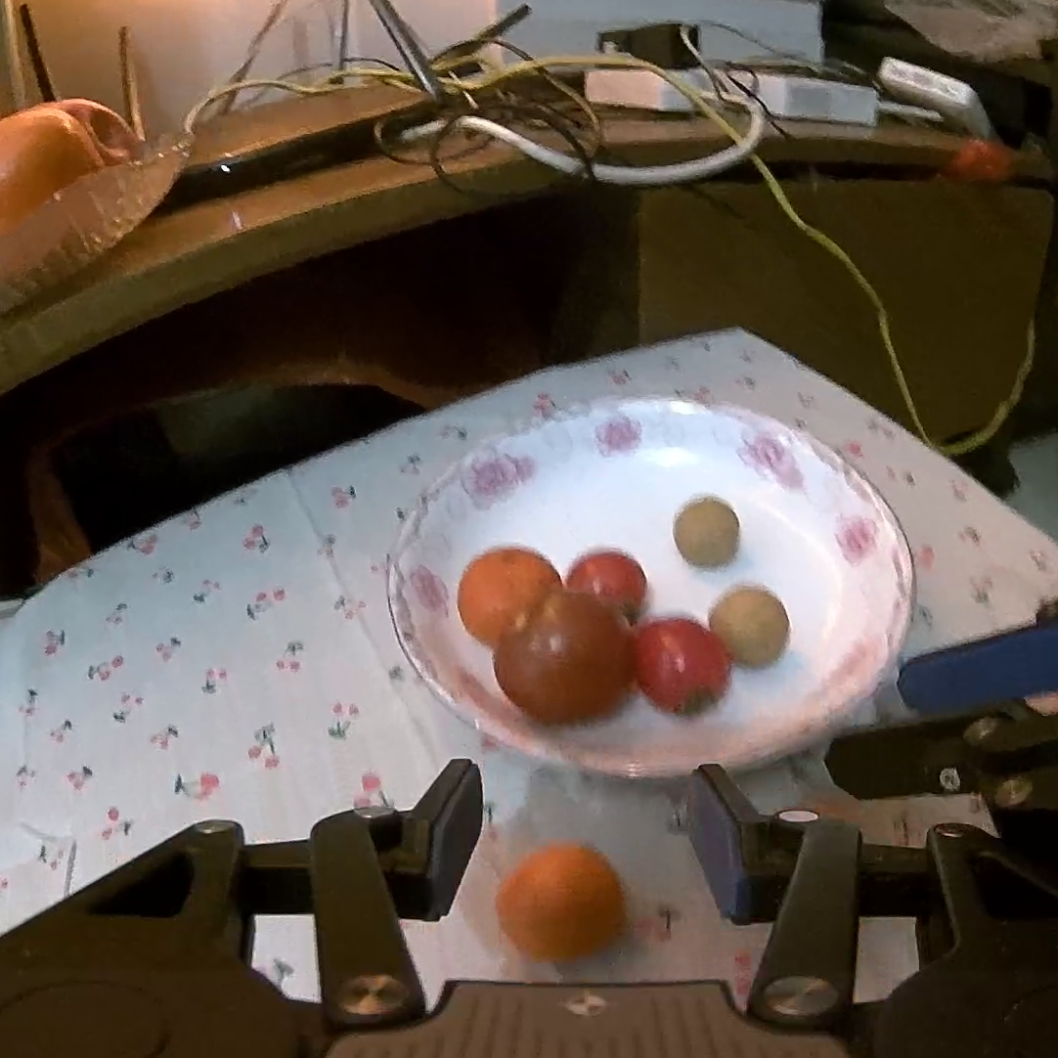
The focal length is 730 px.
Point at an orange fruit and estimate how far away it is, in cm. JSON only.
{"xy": [506, 592], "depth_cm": 23.8}
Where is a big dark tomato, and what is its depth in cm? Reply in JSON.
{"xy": [565, 657], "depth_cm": 20.9}
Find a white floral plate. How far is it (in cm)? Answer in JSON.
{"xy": [834, 704], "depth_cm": 20.4}
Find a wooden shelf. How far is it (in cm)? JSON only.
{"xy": [404, 186], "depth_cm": 28.0}
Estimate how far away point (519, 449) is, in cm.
30.1
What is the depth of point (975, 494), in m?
0.312
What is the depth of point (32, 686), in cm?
25.6
